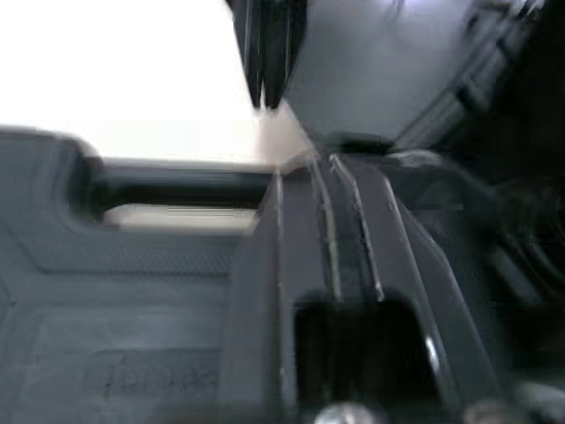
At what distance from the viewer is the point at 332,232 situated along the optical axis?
0.064m

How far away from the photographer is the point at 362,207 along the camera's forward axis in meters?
0.068

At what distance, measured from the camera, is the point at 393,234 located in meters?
0.064

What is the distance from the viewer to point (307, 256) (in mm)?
61
